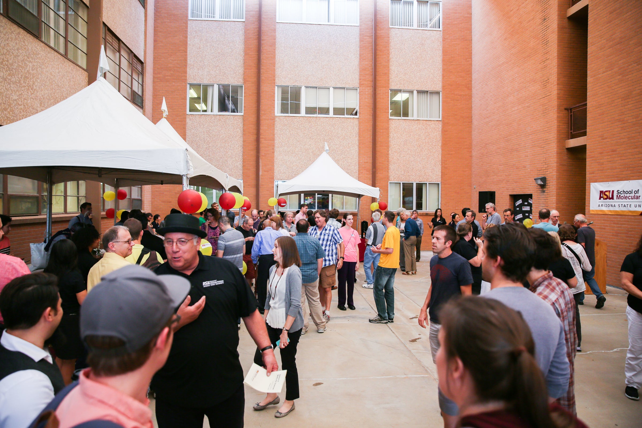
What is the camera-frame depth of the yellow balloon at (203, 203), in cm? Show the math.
Opposite edges: (201, 192), (199, 212)
True size across the line of sight ≈ 34.5 cm
Apparent size = √((201 - 199)² + (212 - 192)²) = 20 px
Focal length ≈ 380 px
Distance = focal length × true size / apparent size = 380 × 34.5 / 20 = 655.5 cm
